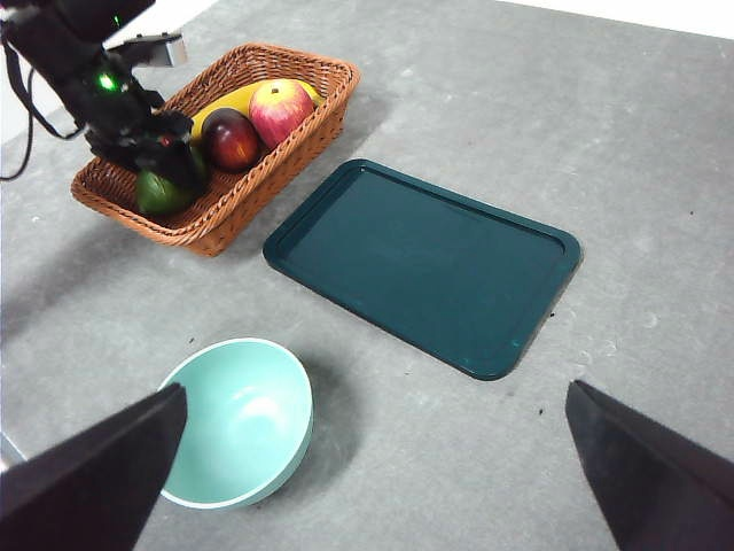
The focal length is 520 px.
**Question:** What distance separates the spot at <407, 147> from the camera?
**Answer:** ~58.0 cm

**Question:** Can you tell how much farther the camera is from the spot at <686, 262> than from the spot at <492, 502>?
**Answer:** ~9.0 cm

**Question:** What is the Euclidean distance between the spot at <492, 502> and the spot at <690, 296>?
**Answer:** ~23.0 cm

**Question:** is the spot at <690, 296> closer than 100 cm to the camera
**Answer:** yes

